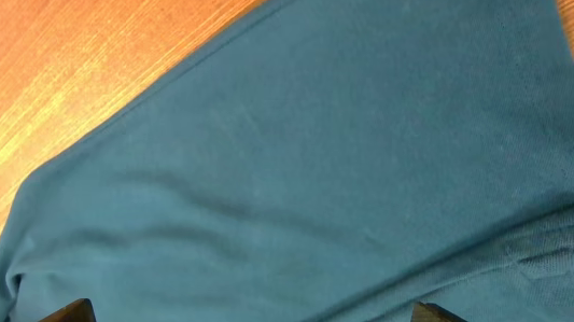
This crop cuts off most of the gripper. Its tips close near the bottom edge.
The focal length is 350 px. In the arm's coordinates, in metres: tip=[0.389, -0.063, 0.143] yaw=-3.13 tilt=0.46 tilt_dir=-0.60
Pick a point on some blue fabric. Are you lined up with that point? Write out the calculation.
Blue fabric: pixel (351, 170)
Spot straight below the gripper: (348, 206)
Gap right in the image: about 0.001 m
Gap up in the image: about 0.024 m
Image right, in the arm's axes = (cos(yaw), sin(yaw)) = (cos(-3.13), sin(-3.13)) = (-1.000, -0.012)
Image up, in the arm's axes = (-sin(yaw), cos(yaw)) = (0.012, -1.000)
Move = gap right * image right + gap up * image up = 0.001 * (-1.000, -0.012) + 0.024 * (0.012, -1.000) = (-0.001, -0.024) m
Target = tip + move = (0.389, -0.063) + (-0.001, -0.024) = (0.388, -0.087) m
Length of the move = sqrt((-0.001)^2 + (-0.024)^2) = 0.024 m
Lined up (within 0.02 m)? 0.024 >= 0.02, so no
